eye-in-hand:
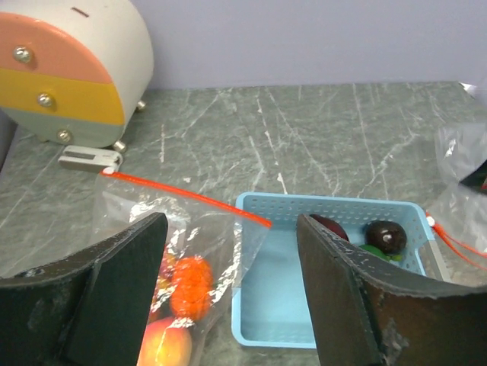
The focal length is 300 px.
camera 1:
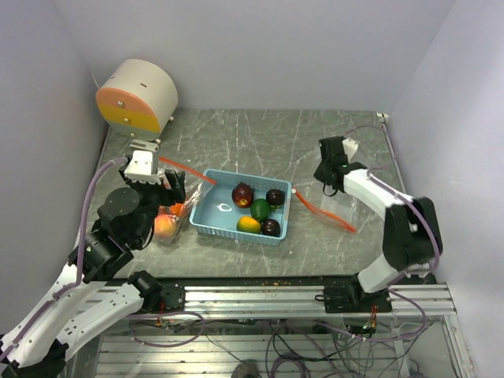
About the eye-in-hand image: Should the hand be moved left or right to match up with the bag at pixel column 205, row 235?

Left

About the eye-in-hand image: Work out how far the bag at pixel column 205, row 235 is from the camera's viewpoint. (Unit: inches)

16.0 inches

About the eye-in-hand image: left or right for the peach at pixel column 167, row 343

Left

